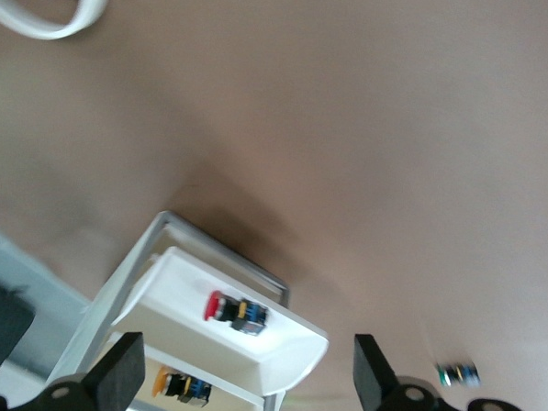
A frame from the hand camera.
the white lip seen at x=89, y=12 lateral displacement	left 18.4 cm
the white lip seen at x=89, y=12 depth estimate	37.7 cm
